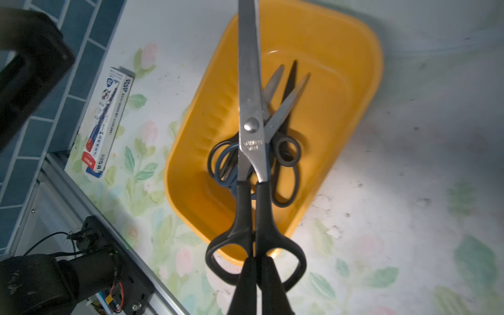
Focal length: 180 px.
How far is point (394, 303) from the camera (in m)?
0.191
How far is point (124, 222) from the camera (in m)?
0.329
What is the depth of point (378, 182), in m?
0.199
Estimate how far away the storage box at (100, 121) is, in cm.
33.3
